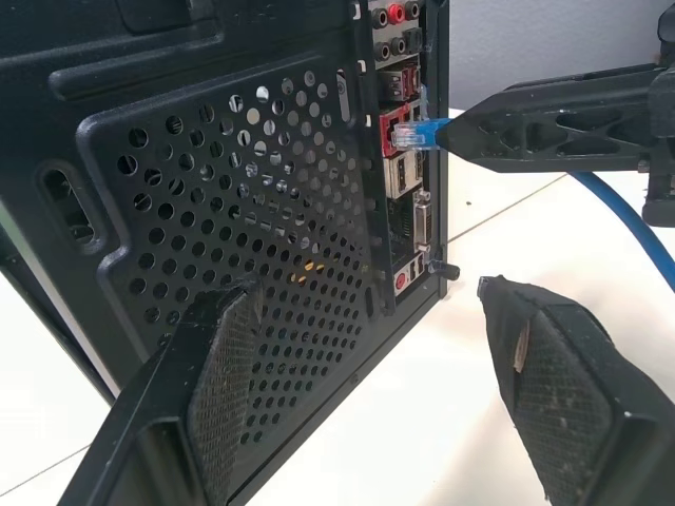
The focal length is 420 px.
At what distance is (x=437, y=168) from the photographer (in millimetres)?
226

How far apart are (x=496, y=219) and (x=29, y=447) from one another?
0.347 m

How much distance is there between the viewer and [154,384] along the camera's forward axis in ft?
0.207

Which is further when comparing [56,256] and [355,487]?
[355,487]

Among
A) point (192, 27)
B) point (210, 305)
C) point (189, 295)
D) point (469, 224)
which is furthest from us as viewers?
point (469, 224)

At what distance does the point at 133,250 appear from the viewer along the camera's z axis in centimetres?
11.2

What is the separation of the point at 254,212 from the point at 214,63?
4.7cm

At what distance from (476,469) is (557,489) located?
0.126m

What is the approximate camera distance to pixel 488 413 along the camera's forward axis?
0.202 metres

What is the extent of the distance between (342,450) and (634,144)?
0.552 feet

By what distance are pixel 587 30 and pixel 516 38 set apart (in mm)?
100

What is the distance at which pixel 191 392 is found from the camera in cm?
6.1

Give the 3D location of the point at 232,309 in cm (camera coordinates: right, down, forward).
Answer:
(-2.2, 1.1, 8.7)

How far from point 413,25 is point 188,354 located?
0.566 feet

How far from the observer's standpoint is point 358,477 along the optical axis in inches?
7.25

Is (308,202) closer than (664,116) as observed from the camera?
No

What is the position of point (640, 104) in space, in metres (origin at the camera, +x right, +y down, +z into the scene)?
(0.082, -0.041, 0.111)

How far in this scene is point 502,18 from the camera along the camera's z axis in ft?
2.135

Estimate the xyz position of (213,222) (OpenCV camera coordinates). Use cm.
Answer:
(-3.9, -1.0, 13.0)

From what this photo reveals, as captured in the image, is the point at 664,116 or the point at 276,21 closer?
the point at 664,116

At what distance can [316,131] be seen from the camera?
152 millimetres

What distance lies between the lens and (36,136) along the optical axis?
0.297ft

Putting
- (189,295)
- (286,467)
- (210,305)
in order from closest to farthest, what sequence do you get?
(210,305) → (189,295) → (286,467)
